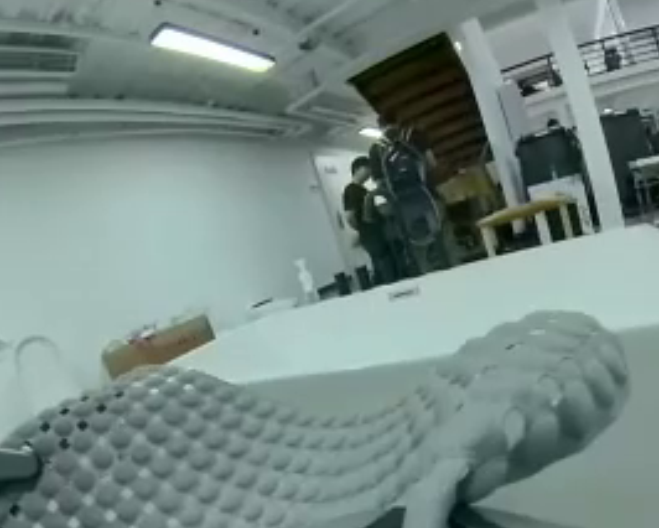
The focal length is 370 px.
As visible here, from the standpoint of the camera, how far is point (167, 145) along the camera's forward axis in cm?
404.5

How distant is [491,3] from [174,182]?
11.812ft

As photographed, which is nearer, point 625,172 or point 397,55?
point 625,172

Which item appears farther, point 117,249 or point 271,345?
point 117,249

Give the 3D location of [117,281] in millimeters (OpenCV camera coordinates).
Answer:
(-1920, 112, 3353)

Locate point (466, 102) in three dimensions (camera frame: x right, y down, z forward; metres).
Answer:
(1.627, -2.084, 4.390)

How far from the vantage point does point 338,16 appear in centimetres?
341.7

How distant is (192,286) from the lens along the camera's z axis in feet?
12.799

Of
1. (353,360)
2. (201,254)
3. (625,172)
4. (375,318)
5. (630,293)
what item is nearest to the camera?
(630,293)

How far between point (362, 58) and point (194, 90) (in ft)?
5.851

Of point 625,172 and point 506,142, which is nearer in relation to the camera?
point 625,172

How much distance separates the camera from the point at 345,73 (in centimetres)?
410.4

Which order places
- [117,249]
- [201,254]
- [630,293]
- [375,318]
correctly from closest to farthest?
[630,293], [375,318], [117,249], [201,254]

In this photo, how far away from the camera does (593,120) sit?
2.652 metres

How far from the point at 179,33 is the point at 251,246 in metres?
2.506

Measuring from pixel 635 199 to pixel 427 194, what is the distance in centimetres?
200.4

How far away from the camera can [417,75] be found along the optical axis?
4.356 meters

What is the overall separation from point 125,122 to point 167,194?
2.692ft

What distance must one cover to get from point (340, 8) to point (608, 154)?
8.408 feet

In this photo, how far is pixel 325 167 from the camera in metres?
5.892

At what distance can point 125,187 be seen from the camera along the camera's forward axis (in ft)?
11.808

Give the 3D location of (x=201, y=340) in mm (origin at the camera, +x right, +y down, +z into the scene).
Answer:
(-971, 551, 2817)

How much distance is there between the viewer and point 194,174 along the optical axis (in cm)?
421.7
